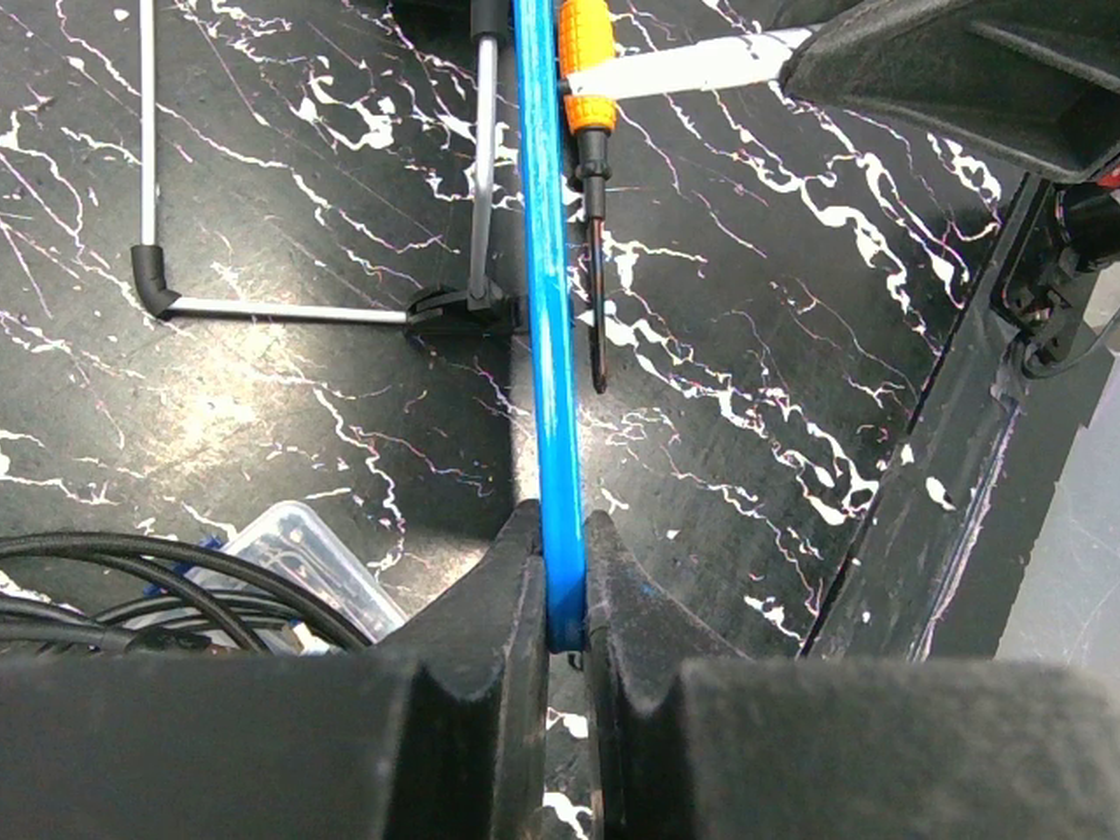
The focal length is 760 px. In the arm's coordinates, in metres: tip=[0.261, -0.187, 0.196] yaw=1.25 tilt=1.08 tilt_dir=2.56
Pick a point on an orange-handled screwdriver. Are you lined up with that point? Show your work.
Orange-handled screwdriver: pixel (588, 44)
Spot straight below the gripper: (385, 526)
Offset right in the image ≈ 0.079 m
Offset up in the image ≈ 0.221 m
Image right, in the arm's axes = (cos(yaw), sin(yaw)) = (cos(1.25), sin(1.25)) = (0.315, 0.949)
Image up, in the arm's axes = (-sin(yaw), cos(yaw)) = (-0.949, 0.315)
Move = offset right × image right + offset up × image up = 0.079 × (0.315, 0.949) + 0.221 × (-0.949, 0.315) = (-0.185, 0.145) m
Goal = tip + move = (0.261, -0.187) + (-0.185, 0.145) = (0.076, -0.042) m
Distance to move = √((-0.185)² + 0.145²) = 0.235 m
Lined up (within 0.02 m)? 0.235 ≥ 0.02, so no
